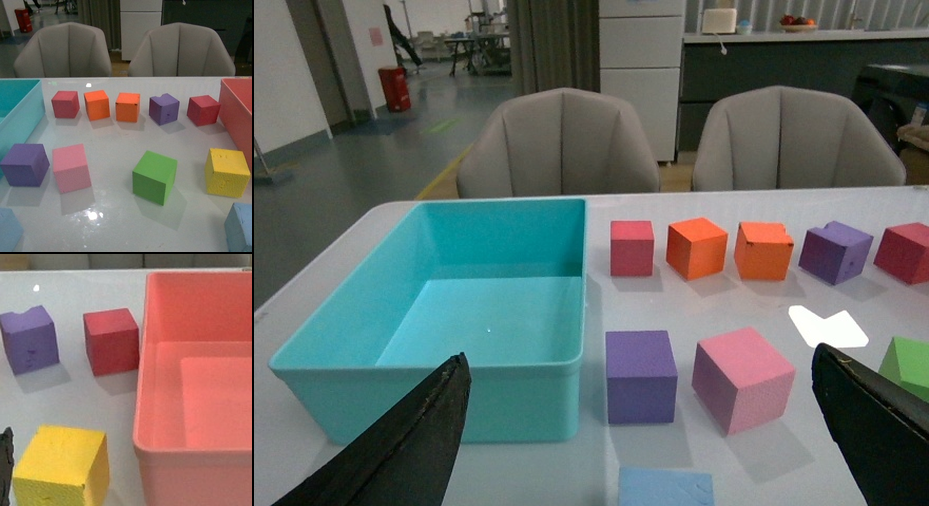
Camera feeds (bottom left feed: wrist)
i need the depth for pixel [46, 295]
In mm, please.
Approximately 784 mm.

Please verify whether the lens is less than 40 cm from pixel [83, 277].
Nope

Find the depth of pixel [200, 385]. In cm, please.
Roughly 55.5 cm from the viewpoint.

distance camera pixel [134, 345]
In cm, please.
Somewhere near 56.3 cm.

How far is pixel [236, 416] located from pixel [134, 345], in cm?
They're about 15.0 cm apart.

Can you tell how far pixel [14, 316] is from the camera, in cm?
58.9 cm, roughly.

